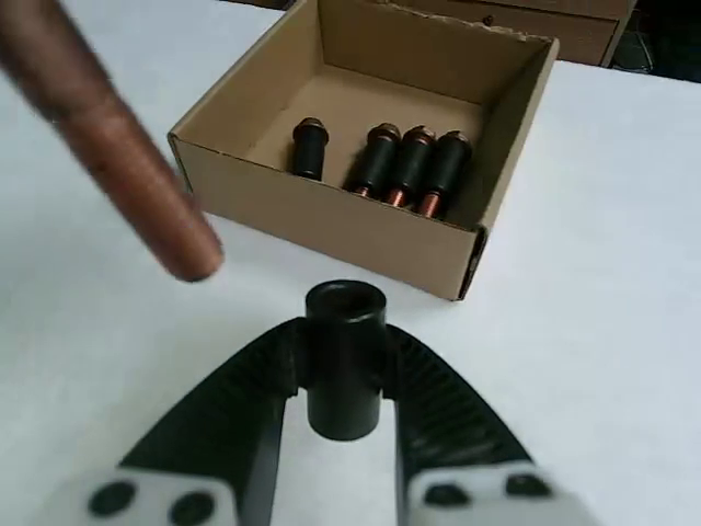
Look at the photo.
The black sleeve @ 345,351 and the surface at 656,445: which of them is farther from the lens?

The surface at 656,445 is further away.

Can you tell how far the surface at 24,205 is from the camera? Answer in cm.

27.6 centimeters from the camera.

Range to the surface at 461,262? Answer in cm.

22.7 centimeters.

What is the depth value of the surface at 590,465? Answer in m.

Roughly 0.202 meters.

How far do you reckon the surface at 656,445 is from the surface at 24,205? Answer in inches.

Estimated: 13.2 inches.

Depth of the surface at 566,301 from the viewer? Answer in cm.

That's 24.5 centimeters.

